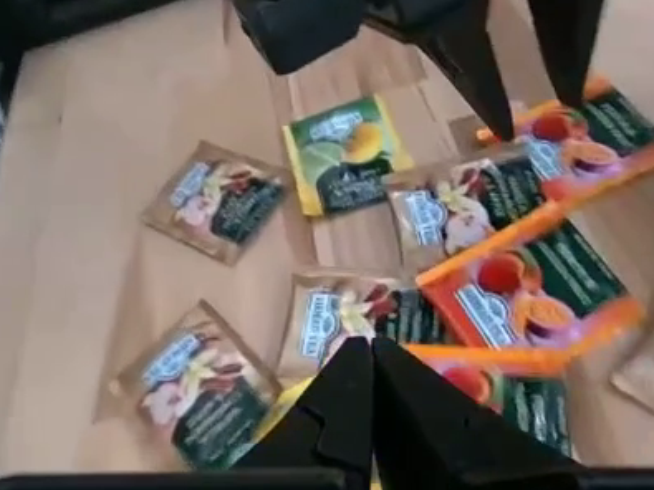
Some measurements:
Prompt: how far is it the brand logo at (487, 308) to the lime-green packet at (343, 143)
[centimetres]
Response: Roughly 13.2 cm.

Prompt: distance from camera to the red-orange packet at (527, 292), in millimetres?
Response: 239 mm from the camera.

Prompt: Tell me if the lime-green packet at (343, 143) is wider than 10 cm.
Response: no

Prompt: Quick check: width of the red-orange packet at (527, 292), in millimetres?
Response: Somewhere near 76 mm.

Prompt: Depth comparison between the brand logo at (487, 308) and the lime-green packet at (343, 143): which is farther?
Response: The lime-green packet is farther.

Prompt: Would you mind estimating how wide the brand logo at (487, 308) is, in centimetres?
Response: Looks like 1.8 cm.

